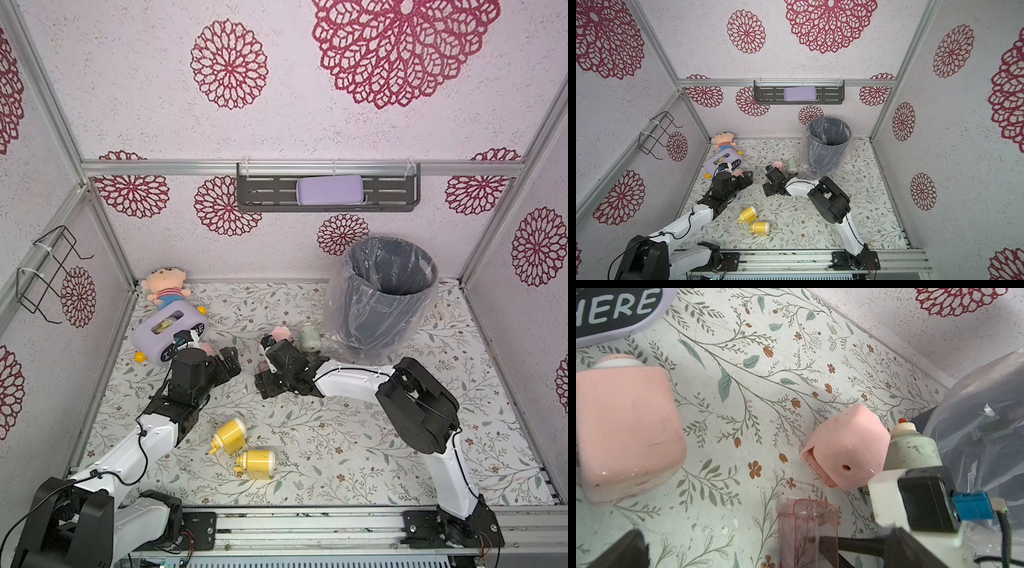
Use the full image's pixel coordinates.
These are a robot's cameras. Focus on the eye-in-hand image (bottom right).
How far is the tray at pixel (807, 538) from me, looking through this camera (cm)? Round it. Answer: It's 27 centimetres away.
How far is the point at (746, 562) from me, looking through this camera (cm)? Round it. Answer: It's 22 centimetres away.
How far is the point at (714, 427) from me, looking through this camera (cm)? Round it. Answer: It's 24 centimetres away.
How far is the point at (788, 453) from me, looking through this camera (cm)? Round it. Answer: It's 29 centimetres away.
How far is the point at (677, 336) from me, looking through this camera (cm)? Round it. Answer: It's 25 centimetres away.
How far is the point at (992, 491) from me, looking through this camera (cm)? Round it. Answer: It's 33 centimetres away.
